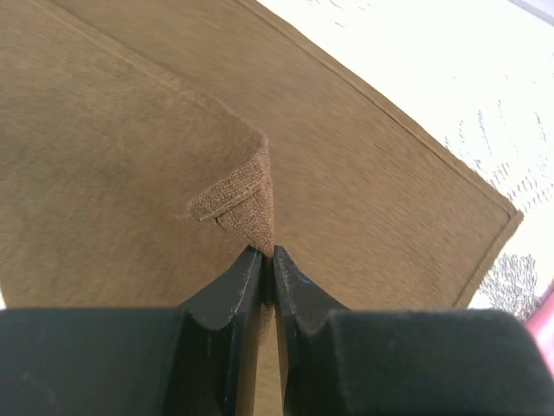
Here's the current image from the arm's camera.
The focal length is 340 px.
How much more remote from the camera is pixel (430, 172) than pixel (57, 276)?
47 mm
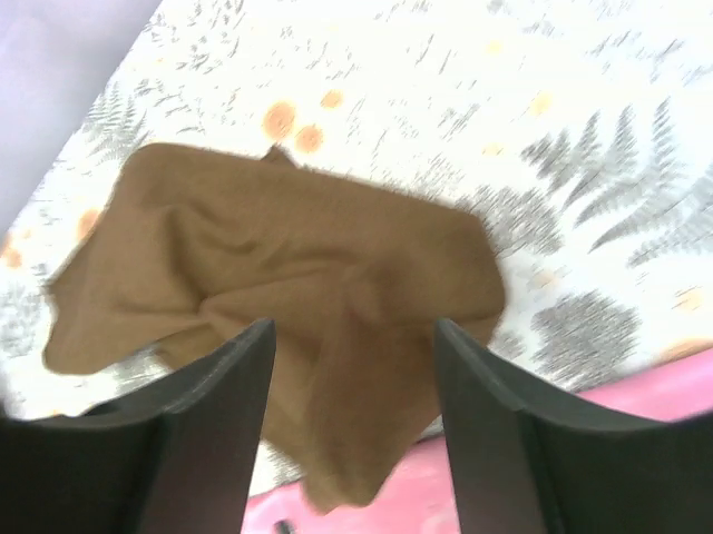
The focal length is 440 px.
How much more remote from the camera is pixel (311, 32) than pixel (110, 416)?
324 mm
